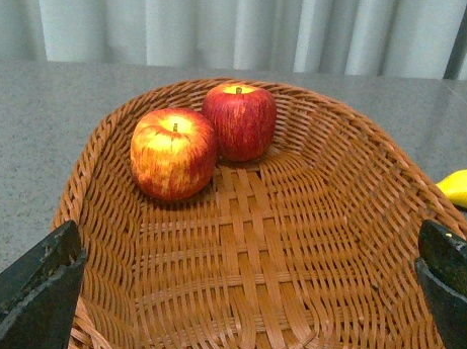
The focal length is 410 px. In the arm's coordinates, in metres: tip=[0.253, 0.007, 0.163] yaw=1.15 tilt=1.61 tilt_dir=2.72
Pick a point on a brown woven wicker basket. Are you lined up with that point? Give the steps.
Brown woven wicker basket: at (338, 227)
Going straight down, the gripper lands: below the image
Error right in the image ≈ 0.097 m
Error up in the image ≈ 0.161 m
Image right, in the arm's axes = (cos(yaw), sin(yaw)) = (cos(1.15), sin(1.15)) = (0.408, 0.913)
Image up, in the arm's axes = (-sin(yaw), cos(yaw)) = (-0.913, 0.408)
Move = error right × image right + error up × image up = 0.097 × (0.408, 0.913) + 0.161 × (-0.913, 0.408) = (-0.107, 0.154) m
Target = tip + move = (0.253, 0.007) + (-0.107, 0.154) = (0.146, 0.161) m
Distance to move = √((-0.107)² + 0.154²) = 0.188 m
Lined up (within 0.02 m)? 0.188 ≥ 0.02, so no
